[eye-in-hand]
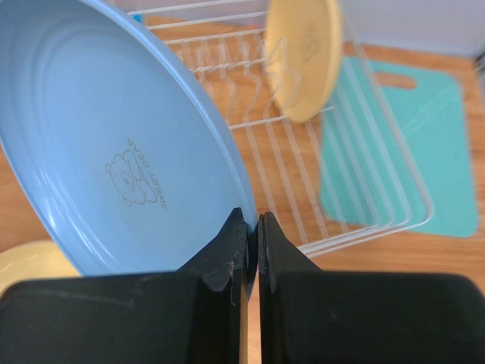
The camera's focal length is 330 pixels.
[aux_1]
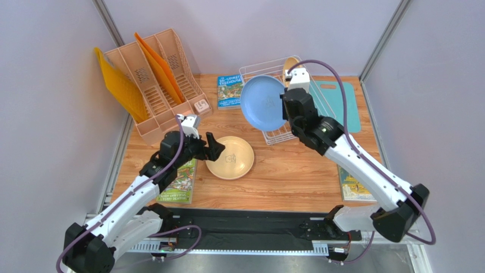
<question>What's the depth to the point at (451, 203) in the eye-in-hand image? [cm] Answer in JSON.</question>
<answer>{"answer_cm": 49.0}</answer>
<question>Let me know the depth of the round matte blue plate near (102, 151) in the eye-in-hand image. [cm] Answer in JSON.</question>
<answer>{"answer_cm": 18.7}</answer>
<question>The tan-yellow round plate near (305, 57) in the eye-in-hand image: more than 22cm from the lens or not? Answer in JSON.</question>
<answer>{"answer": true}</answer>
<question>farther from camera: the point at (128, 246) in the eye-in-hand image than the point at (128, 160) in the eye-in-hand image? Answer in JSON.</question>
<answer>{"answer": true}</answer>
